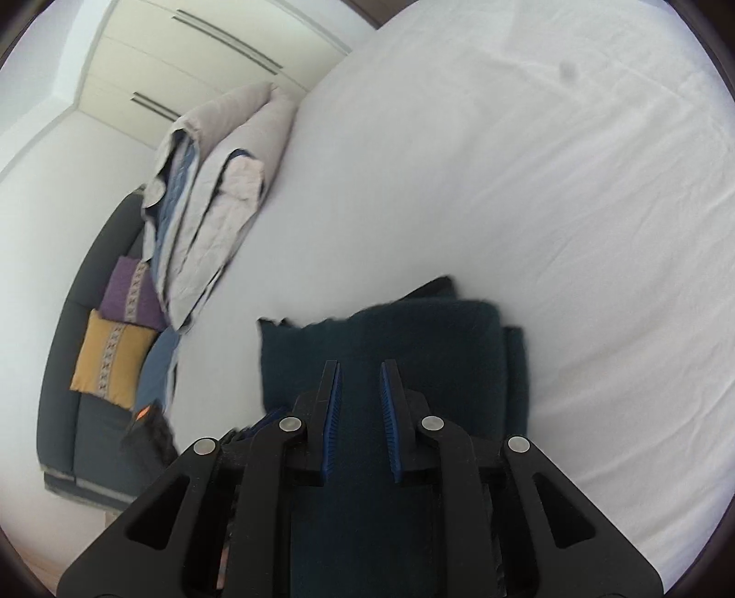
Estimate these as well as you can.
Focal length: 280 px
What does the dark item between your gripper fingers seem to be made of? It seems to be made of soft fabric.
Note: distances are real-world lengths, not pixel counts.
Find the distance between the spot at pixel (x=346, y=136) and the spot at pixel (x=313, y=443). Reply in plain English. The distance is about 52.1 centimeters.
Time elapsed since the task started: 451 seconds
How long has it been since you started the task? It has been 451 seconds since the task started.
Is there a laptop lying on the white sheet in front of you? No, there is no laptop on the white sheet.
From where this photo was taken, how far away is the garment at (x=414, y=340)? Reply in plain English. 16.5 centimeters, roughly.
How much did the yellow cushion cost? I can't tell the yellow cushion's price from a photo.
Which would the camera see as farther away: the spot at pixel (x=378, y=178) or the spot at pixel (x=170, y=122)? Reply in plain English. The spot at pixel (x=170, y=122), I'd say.
